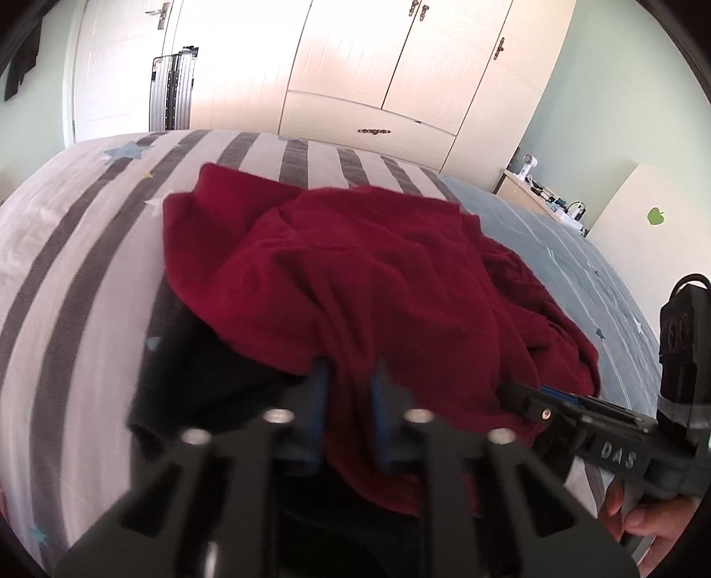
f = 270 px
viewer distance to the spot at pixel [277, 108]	89.9 centimetres
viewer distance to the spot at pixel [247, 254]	16.6 centimetres
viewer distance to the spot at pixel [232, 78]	75.2 centimetres
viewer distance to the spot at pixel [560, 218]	88.1 centimetres
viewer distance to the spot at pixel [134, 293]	19.0 centimetres
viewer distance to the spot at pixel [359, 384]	12.9 centimetres
